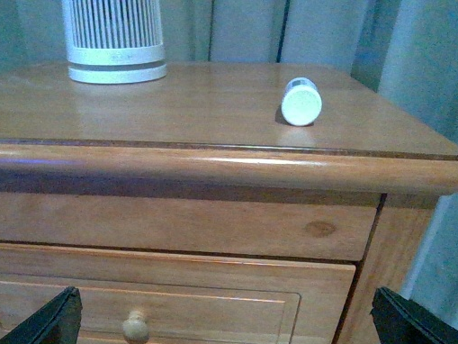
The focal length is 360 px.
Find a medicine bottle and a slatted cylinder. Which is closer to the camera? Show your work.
Medicine bottle: pixel (301, 101), depth ≈ 26.9 cm
Slatted cylinder: pixel (114, 40), depth ≈ 41.3 cm
Depths: 26.9 < 41.3
Closer: medicine bottle
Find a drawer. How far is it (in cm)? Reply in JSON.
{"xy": [142, 297], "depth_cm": 31.9}
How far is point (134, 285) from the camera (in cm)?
31.3
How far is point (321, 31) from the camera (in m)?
0.547
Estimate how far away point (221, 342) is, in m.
0.340
